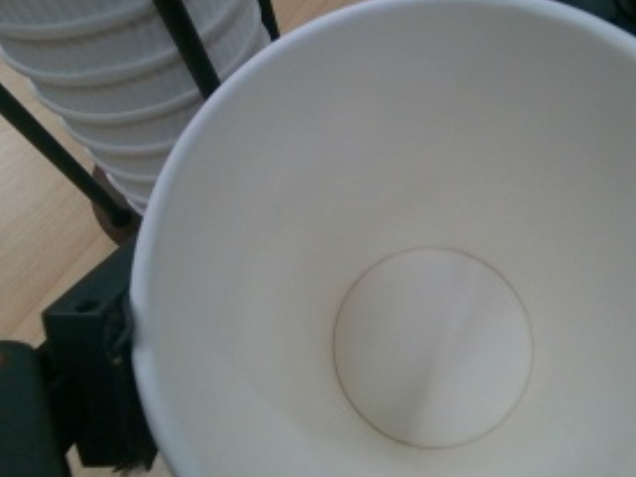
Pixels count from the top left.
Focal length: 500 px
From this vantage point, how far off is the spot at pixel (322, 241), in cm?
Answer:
10.9 centimetres.
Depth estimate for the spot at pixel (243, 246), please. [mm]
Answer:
92 millimetres from the camera.
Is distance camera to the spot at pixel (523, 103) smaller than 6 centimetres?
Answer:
No.
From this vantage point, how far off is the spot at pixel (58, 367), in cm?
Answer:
The depth is 7.1 centimetres.
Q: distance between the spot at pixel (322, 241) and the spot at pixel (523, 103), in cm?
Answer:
Approximately 4.9 centimetres.
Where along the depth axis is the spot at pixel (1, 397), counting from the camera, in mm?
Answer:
It's roughly 63 millimetres from the lens.
